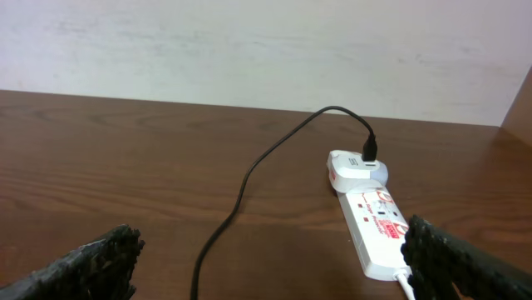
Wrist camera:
The lateral offset of the white adapter @ (377, 225) from the gripper fingertips is 12.2 cm to the right.
The fingertips would draw even with the white adapter @ (377, 225) after a forward move of 15.8 cm.
